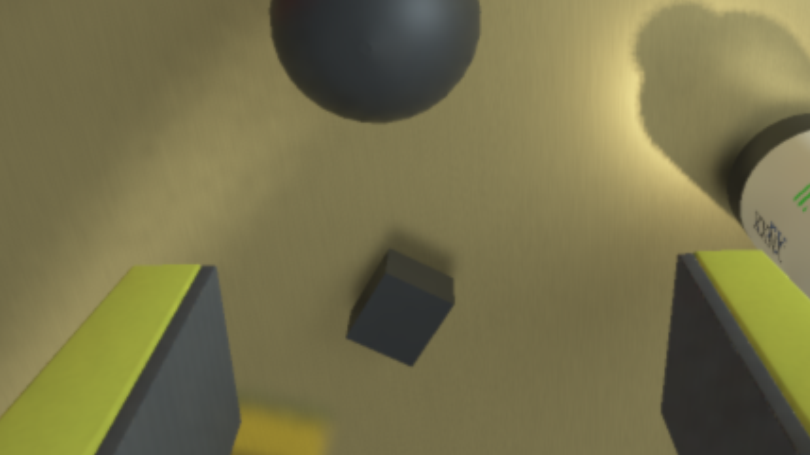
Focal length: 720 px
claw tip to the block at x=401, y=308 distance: 21.3 centimeters
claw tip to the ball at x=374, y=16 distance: 12.7 centimeters
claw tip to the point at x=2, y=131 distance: 26.4 centimeters
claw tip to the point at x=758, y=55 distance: 22.4 centimeters
